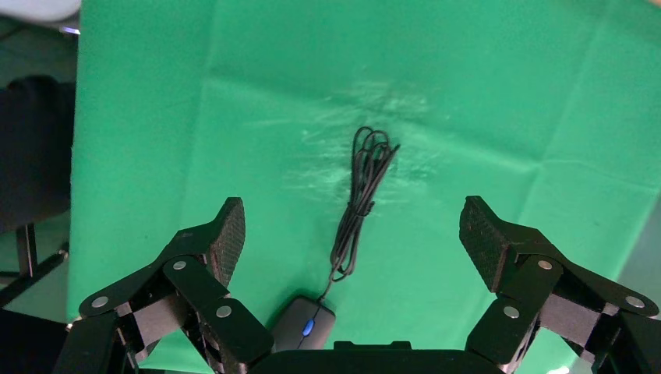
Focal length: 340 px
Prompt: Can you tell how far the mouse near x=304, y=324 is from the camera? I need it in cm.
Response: Somewhere near 33.7 centimetres.

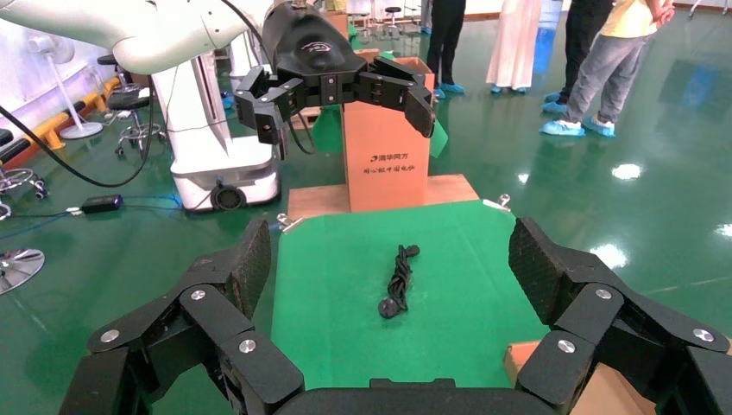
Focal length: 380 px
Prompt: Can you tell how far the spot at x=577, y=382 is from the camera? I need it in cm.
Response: Somewhere near 7.3 centimetres.

